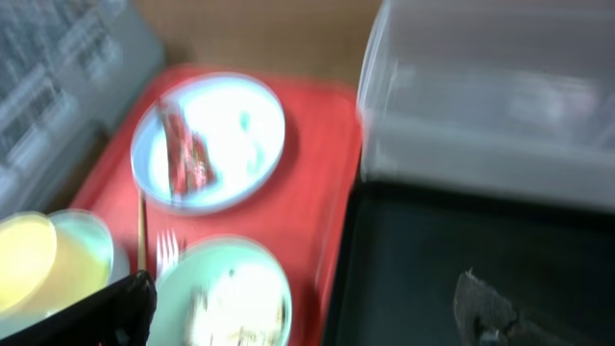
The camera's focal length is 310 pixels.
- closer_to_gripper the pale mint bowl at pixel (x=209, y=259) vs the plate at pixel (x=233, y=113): The pale mint bowl.
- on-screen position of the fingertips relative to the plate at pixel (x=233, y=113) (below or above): Below.
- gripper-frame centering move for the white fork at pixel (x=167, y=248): Left: 0.14 m; down: 0.13 m.
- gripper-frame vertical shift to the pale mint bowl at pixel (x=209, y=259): Down: 0.12 m.
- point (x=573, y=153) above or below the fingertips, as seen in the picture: Above.
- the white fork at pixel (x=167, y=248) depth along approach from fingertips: 0.19 m.
